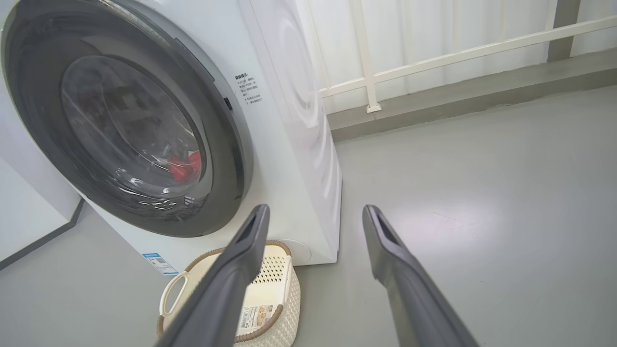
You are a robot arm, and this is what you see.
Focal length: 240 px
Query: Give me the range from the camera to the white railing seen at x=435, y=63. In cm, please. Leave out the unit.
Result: 102.2
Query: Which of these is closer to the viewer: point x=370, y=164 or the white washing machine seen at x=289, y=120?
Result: white washing machine seen at x=289, y=120
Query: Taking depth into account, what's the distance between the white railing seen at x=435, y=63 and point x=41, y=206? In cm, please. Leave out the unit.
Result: 219.0
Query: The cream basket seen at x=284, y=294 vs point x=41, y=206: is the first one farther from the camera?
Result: No
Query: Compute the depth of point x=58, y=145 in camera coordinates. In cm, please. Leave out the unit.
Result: 47.6
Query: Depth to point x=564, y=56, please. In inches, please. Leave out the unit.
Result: 39.5
